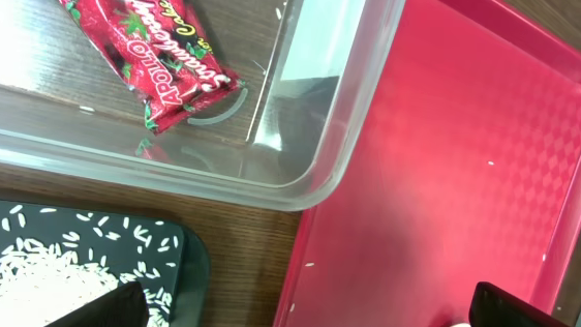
how much further forward from fingertips to the red wrapper at (x=142, y=28)
(in centimetres) -> 8.8 centimeters
Is moving up or moving down in the wrist cam view what aims the gripper at the red wrapper at (x=142, y=28)? -> up
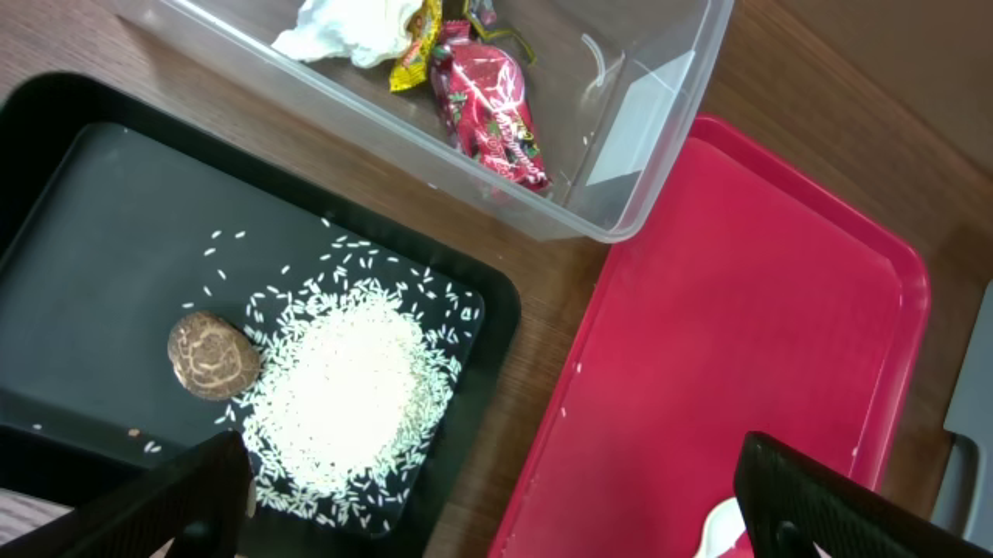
how much further forward from fingertips to the white tissue at (x=346, y=28)
(in centimetres) -> 24.9 centimeters
Is moving up or moving down in the wrist cam view what aims the gripper at the red snack wrapper at (x=477, y=76)? -> up
